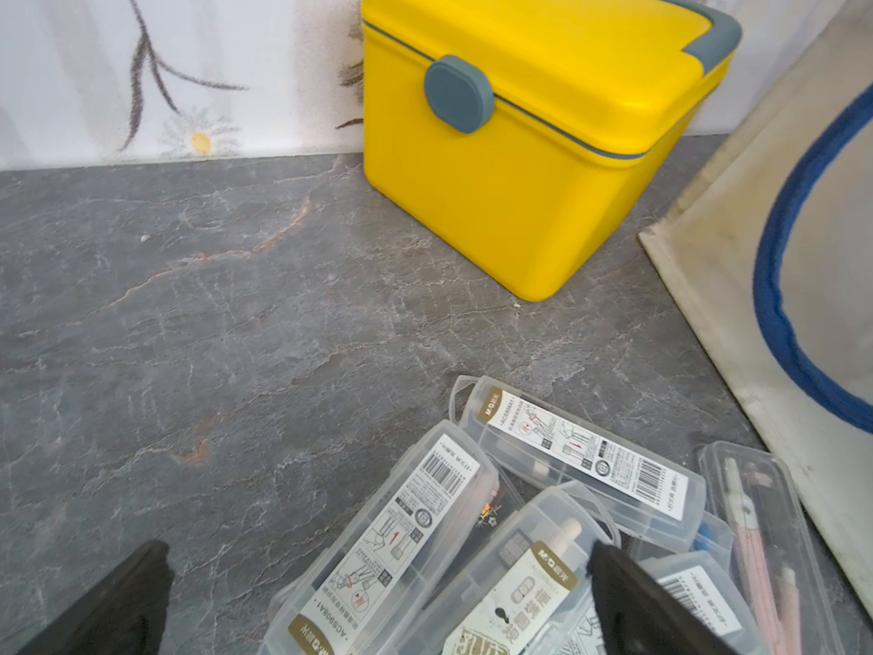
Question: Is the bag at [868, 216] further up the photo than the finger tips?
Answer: yes

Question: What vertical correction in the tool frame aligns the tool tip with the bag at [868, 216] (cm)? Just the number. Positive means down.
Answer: -4.1

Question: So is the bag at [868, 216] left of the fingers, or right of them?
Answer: right

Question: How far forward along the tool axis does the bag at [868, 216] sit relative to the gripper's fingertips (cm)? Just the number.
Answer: 13.9

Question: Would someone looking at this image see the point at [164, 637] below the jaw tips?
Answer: yes

